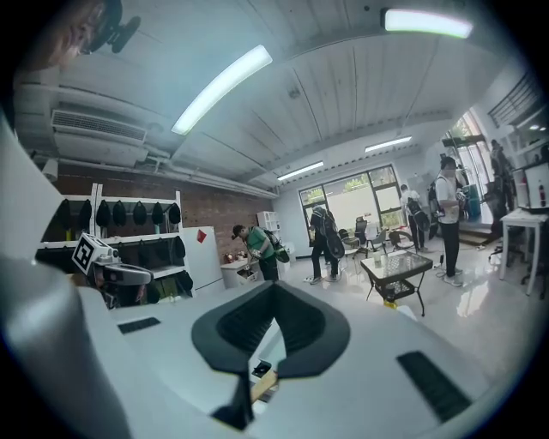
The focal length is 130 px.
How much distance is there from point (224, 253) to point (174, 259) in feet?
4.18

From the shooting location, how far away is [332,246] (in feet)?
7.46

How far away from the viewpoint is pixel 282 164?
9.356ft

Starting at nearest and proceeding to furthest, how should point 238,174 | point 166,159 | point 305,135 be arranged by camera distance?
1. point 166,159
2. point 305,135
3. point 238,174

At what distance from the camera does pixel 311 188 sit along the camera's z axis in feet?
15.03

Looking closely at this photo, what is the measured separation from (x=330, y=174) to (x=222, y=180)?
3.35 m

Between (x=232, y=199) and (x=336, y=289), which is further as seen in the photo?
(x=232, y=199)

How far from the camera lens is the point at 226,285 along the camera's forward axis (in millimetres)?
2306

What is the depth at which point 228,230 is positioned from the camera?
2958mm

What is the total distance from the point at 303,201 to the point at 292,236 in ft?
4.36

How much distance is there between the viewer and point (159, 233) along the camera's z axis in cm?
155.5

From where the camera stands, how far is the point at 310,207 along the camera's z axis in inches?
180.79

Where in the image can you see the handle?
(264,385)

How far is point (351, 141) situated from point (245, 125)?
209.4cm

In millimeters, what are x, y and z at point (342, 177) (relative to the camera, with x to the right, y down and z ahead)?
(2341, -1375, 4059)

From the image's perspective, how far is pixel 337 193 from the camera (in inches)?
163.85

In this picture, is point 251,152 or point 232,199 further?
point 232,199

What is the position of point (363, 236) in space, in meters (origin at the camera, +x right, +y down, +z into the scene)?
(2.465, 0.514, 3.180)
